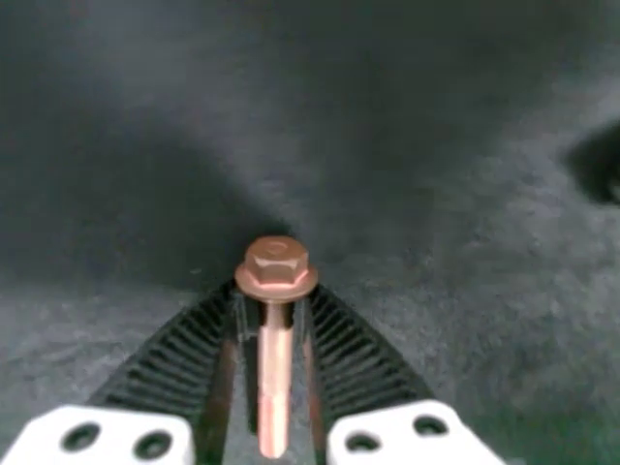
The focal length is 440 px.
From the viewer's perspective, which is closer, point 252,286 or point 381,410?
point 381,410

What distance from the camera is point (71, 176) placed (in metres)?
0.11

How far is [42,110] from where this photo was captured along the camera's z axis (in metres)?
0.10

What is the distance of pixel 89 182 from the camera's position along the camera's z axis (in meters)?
0.11

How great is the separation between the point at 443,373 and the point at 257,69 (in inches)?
4.03

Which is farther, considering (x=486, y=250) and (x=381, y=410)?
(x=486, y=250)

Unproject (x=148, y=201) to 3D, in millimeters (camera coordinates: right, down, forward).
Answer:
(-39, -6, 113)

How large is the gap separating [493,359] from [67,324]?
0.414ft

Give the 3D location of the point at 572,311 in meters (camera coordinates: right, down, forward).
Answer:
(0.077, 0.024, 0.126)

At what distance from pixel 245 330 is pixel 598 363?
0.11 metres

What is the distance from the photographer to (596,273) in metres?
0.12

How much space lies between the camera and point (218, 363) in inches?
3.67

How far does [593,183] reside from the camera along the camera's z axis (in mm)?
111

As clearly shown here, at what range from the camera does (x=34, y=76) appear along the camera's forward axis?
102mm

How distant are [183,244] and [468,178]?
0.07 meters

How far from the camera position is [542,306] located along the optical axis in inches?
4.94

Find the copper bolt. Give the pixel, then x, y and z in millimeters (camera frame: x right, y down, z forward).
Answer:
[277, 281], at (-6, 13, 108)
